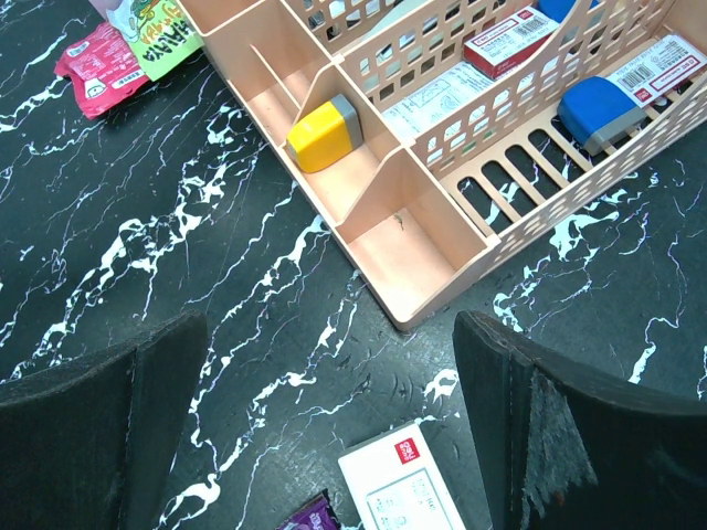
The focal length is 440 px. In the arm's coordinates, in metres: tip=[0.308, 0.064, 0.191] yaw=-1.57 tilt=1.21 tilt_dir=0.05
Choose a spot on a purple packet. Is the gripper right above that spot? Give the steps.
Purple packet: at (323, 512)
Going straight down, the gripper lands at: (370, 370)
Error right in the picture ~ -0.032 m
Error up in the picture ~ -0.092 m
Picture right, in the arm's axes = (cos(yaw), sin(yaw)) = (cos(-1.57), sin(-1.57)) = (0.001, -1.000)
Picture up, in the arm's axes = (-sin(yaw), cos(yaw)) = (1.000, 0.001)
Move = error right * picture right + error up * picture up = -0.032 * (0.001, -1.000) + (-0.092) * (1.000, 0.001) = (-0.092, 0.032) m
Target = tip + move = (0.308, 0.064) + (-0.092, 0.032) = (0.216, 0.096) m
Distance to move = sqrt((-0.092)**2 + 0.032**2) = 0.097 m
Lined up (within 0.02 m)? 0.097 >= 0.02, so no
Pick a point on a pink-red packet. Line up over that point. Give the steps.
Pink-red packet: at (102, 66)
Going straight down, the gripper lands at: (370, 370)
Error right in the picture ~ -0.249 m
Error up in the picture ~ 0.286 m
Picture right, in the arm's axes = (cos(yaw), sin(yaw)) = (cos(-1.57), sin(-1.57)) = (0.001, -1.000)
Picture up, in the arm's axes = (-sin(yaw), cos(yaw)) = (1.000, 0.001)
Move = error right * picture right + error up * picture up = -0.249 * (0.001, -1.000) + 0.286 * (1.000, 0.001) = (0.286, 0.249) m
Target = tip + move = (0.308, 0.064) + (0.286, 0.249) = (0.594, 0.313) m
Distance to move = sqrt(0.286**2 + 0.249**2) = 0.379 m
Lined up to begin with (within 0.02 m)? 0.379 >= 0.02, so no
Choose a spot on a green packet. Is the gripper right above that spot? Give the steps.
Green packet: at (152, 27)
Going straight down, the gripper lands at: (370, 370)
Error right in the picture ~ -0.197 m
Error up in the picture ~ 0.319 m
Picture right, in the arm's axes = (cos(yaw), sin(yaw)) = (cos(-1.57), sin(-1.57)) = (0.001, -1.000)
Picture up, in the arm's axes = (-sin(yaw), cos(yaw)) = (1.000, 0.001)
Move = error right * picture right + error up * picture up = -0.197 * (0.001, -1.000) + 0.319 * (1.000, 0.001) = (0.319, 0.197) m
Target = tip + move = (0.308, 0.064) + (0.319, 0.197) = (0.627, 0.261) m
Distance to move = sqrt(0.319**2 + 0.197**2) = 0.375 m
Lined up (within 0.02 m)? 0.375 >= 0.02, so no
